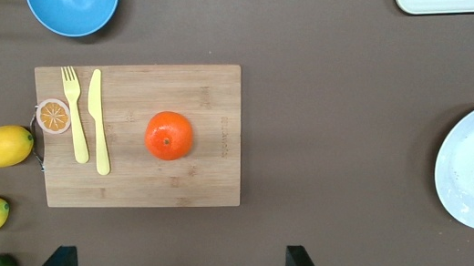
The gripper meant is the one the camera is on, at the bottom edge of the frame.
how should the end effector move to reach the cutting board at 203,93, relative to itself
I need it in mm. 7 millimeters to the right / 70 millimeters up / 410 millimeters forward.
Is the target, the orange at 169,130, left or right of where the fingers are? Left.
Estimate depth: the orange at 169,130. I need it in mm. Roughly 523 millimeters.
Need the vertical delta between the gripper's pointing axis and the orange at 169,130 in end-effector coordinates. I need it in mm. 15 millimeters up.
